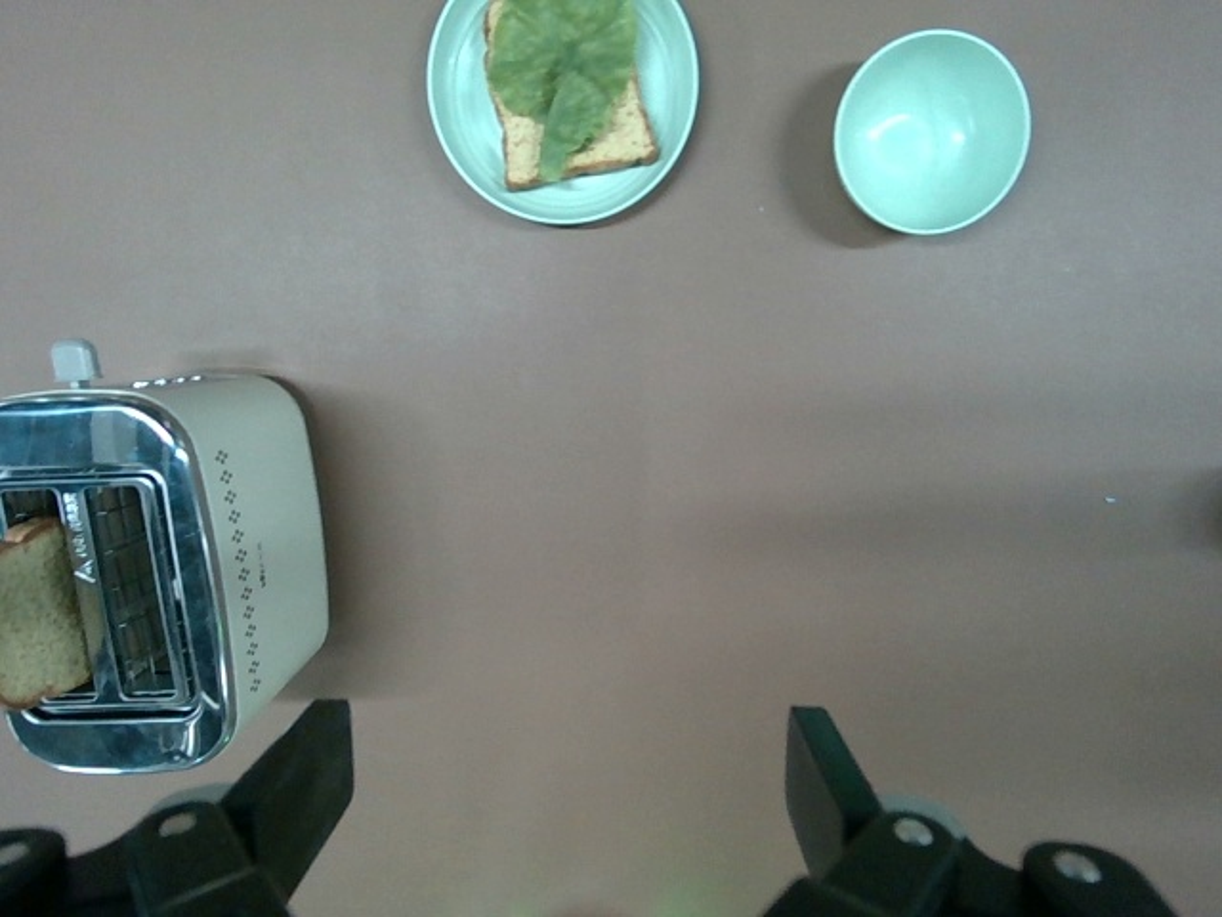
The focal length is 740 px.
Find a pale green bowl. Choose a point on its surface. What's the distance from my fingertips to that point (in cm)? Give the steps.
Where the fingertips would meet: at (570, 746), depth ≈ 16.4 cm
Pale green bowl: at (936, 113), depth ≈ 54.8 cm
Forward = object depth - fingertip depth = 54.8 - 16.4 = 38.4 cm
Right of the fingertips ≈ 24.9 cm
Down from the fingertips ≈ -32.6 cm
Straight-line distance = sqrt(forward^2 + right^2 + down^2) = sqrt(38.4^2 + 24.9^2 + (-32.6)^2) = 56.2 cm
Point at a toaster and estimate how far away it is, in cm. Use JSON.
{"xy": [180, 488], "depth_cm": 44.2}
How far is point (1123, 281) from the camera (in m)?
0.580
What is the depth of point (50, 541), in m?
0.445
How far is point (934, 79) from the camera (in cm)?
53.3
